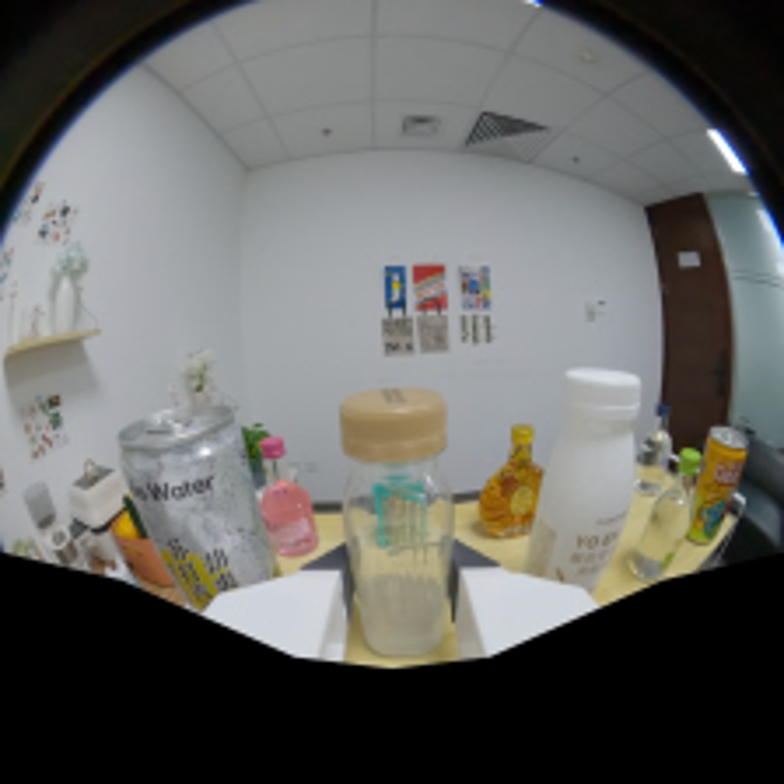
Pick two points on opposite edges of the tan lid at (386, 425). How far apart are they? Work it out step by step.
Real size ~ 3.0 cm
Edge pixels: (341, 425), (446, 425)
Size in pixels = 446 - 341 = 105 px
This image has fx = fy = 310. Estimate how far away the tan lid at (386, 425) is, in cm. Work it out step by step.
Depth = focal length * real size / size in pixels = 310 * 3.0 / 105 = 8.9 cm
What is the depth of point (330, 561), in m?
0.102
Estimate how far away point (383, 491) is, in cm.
8.8
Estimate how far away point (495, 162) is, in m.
1.666
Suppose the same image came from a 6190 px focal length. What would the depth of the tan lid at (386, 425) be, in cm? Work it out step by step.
Depth = focal length * real size / size in pixels = 6190 * 3.0 / 105 = 176.9 cm
